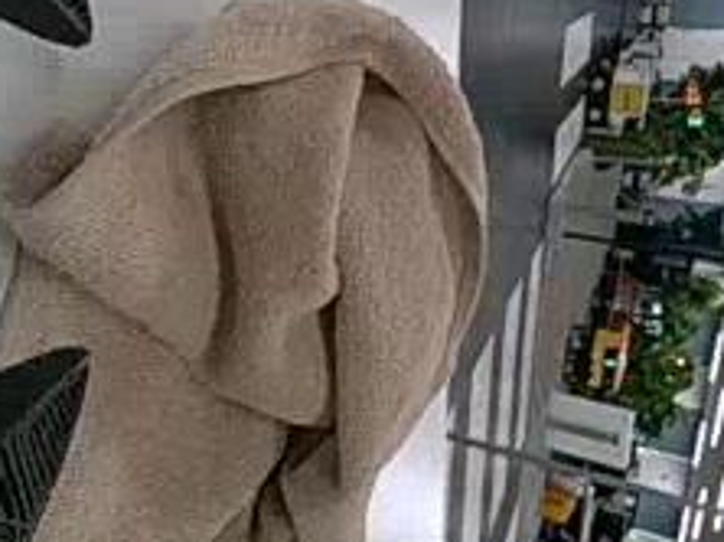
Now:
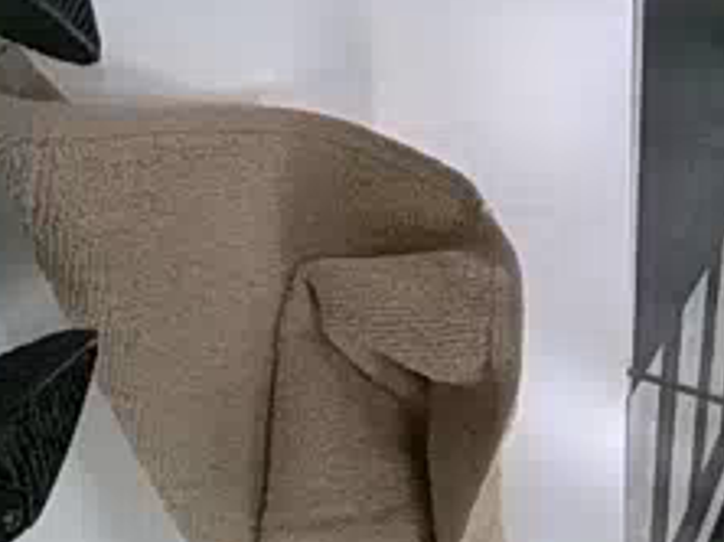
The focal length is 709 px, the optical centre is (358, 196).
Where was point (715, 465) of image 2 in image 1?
[500, 530]
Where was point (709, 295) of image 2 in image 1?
[494, 358]
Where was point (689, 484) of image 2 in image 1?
out of view
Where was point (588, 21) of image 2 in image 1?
out of view
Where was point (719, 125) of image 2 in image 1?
[502, 198]
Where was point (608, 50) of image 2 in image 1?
out of view
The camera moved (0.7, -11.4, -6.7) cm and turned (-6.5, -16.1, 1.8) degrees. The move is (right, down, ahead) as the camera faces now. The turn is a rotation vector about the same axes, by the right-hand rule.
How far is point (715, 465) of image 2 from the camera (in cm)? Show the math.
Same point in image 1: (500, 530)
Lens distortion: small
Corrected for the turn = (500, 530) rotated by (6.5, 16.1, -1.8) degrees = (723, 456)
Shift in y = 456 - 465 = -9 px, too small to triangulate
Estimated depth ~ 628.3 cm
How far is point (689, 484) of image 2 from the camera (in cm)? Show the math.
Same point in image 1: out of view, so can't triangulate
Estimated depth ~ 548.8 cm
